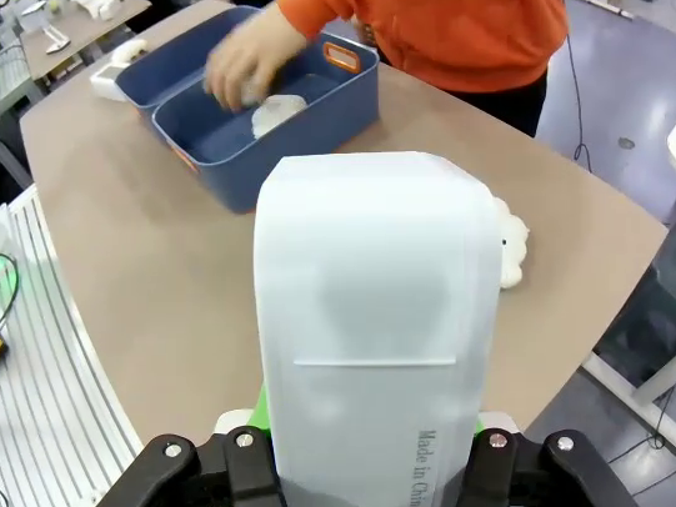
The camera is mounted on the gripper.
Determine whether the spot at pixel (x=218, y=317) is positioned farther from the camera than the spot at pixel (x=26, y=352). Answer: No.
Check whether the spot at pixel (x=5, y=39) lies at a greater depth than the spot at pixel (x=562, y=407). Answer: Yes.
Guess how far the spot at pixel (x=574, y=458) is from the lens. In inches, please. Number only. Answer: 3.4
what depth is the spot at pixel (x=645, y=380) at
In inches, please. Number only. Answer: 41.2
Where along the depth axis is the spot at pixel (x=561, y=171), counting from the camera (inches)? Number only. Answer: 20.3
